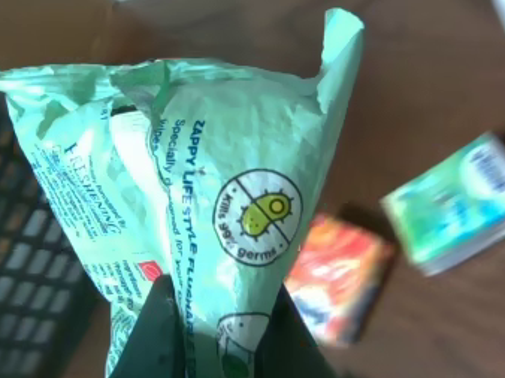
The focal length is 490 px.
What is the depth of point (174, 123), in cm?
7.9
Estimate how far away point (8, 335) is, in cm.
49.1
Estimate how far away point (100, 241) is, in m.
0.109
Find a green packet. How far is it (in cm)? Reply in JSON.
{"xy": [475, 199], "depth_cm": 26.7}
